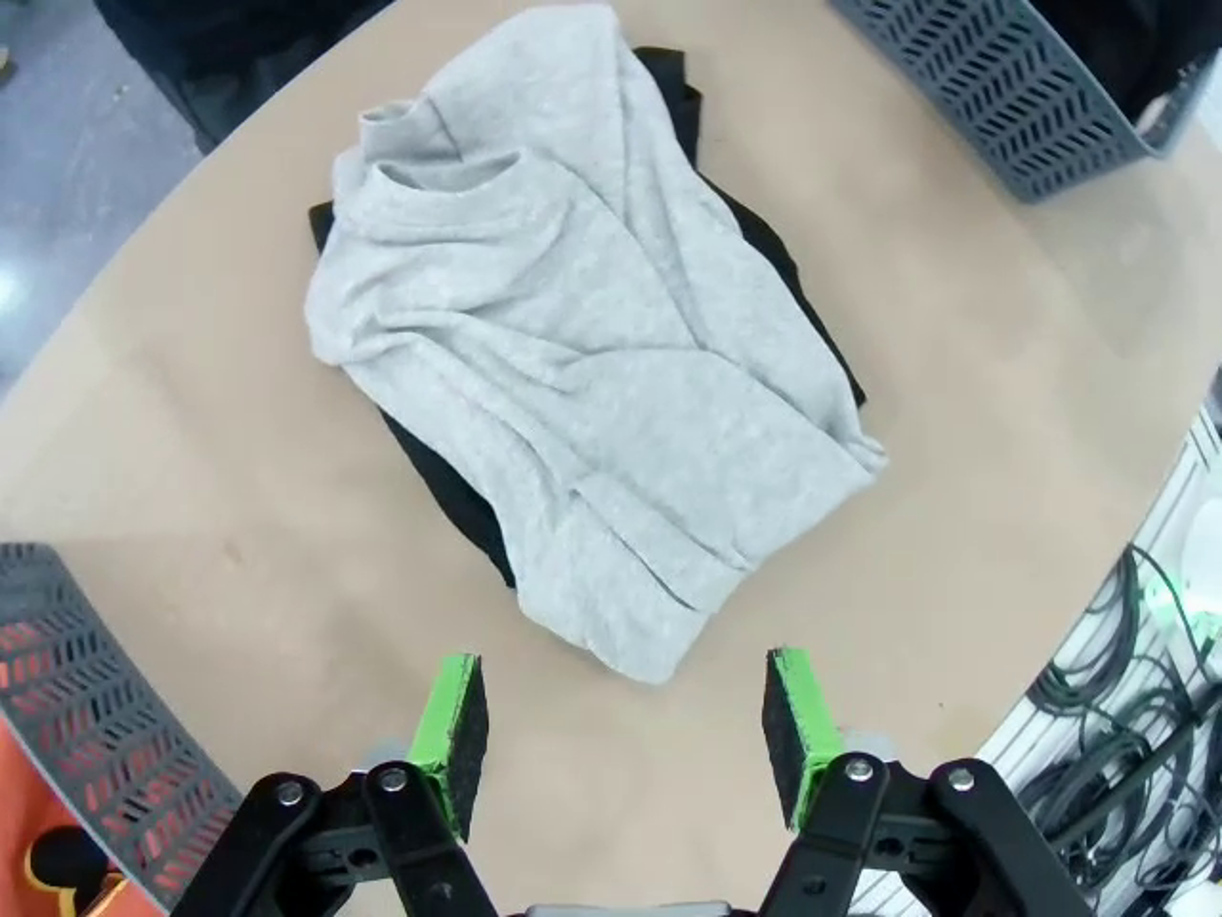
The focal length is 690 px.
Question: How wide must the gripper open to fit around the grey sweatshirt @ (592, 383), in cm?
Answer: 17.6

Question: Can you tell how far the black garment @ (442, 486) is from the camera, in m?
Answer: 0.318

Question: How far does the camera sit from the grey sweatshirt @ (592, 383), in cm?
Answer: 30.5

